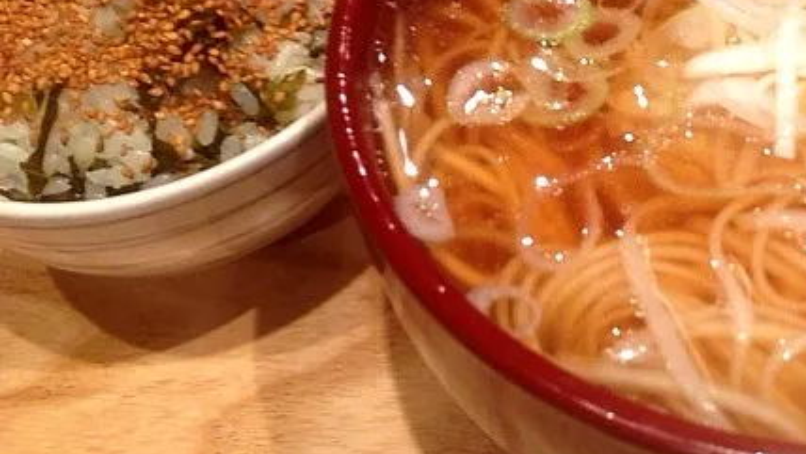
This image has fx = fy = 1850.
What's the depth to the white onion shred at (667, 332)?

~0.372 m

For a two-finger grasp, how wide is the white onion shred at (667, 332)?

~0.005 m

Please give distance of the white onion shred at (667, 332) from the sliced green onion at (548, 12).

~0.094 m

